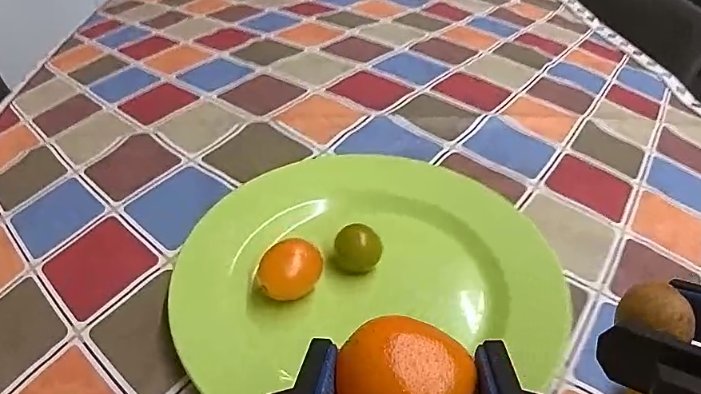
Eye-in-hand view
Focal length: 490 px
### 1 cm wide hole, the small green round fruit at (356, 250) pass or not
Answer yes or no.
no

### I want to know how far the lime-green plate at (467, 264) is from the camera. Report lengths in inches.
11.7 in

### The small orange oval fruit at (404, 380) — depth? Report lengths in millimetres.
106 mm

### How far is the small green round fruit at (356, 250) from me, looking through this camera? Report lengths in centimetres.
27.5 cm

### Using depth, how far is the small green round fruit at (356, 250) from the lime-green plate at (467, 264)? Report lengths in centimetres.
7.0 cm

